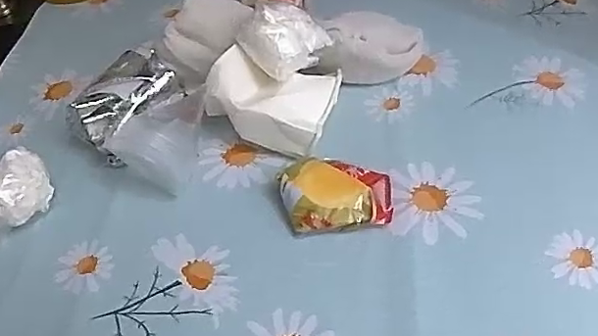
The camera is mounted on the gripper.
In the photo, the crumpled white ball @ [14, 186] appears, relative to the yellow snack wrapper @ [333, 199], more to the left.
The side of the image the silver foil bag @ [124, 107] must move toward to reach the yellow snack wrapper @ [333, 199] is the right.
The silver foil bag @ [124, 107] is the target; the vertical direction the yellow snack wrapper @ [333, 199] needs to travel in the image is up.
